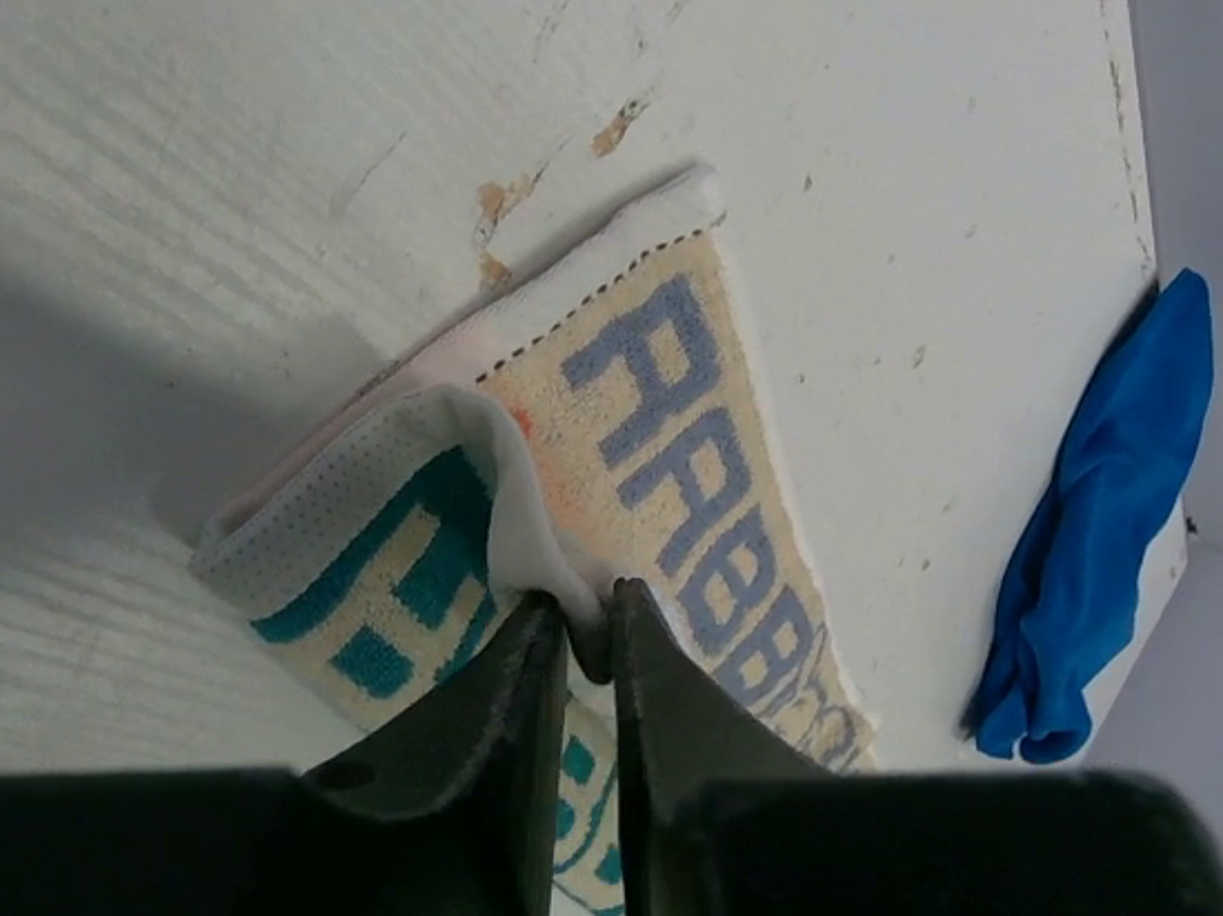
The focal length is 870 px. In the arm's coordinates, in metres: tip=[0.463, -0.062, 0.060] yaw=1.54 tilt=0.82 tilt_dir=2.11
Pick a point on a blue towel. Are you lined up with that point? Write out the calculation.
Blue towel: pixel (1064, 619)
Where the gripper would land if lowered straight down: (469, 507)
Offset right in the picture ~ 0.316 m
Offset up in the picture ~ -0.171 m
Picture right, in the arm's axes = (cos(yaw), sin(yaw)) = (cos(1.54), sin(1.54)) = (0.031, 1.000)
Picture up, in the arm's axes = (-sin(yaw), cos(yaw)) = (-1.000, 0.031)
Move = offset right * picture right + offset up * picture up = 0.316 * (0.031, 1.000) + (-0.171) * (-1.000, 0.031) = (0.181, 0.311) m
Goal = tip + move = (0.463, -0.062) + (0.181, 0.311) = (0.644, 0.249) m
Distance to move = sqrt(0.181**2 + 0.311**2) = 0.360 m
Lined up (within 0.02 m)? 0.360 >= 0.02, so no
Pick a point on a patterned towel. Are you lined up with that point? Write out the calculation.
Patterned towel: pixel (570, 445)
Where the gripper would land if lowered straight down: (469, 507)
Offset right in the picture ~ 0.029 m
Offset up in the picture ~ 0.003 m
Picture right, in the arm's axes = (cos(yaw), sin(yaw)) = (cos(1.54), sin(1.54)) = (0.031, 1.000)
Picture up, in the arm's axes = (-sin(yaw), cos(yaw)) = (-1.000, 0.031)
Move = offset right * picture right + offset up * picture up = 0.029 * (0.031, 1.000) + 0.003 * (-1.000, 0.031) = (-0.002, 0.029) m
Goal = tip + move = (0.463, -0.062) + (-0.002, 0.029) = (0.461, -0.033) m
Distance to move = sqrt((-0.002)**2 + 0.029**2) = 0.029 m
Lined up (within 0.02 m)? 0.029 >= 0.02, so no
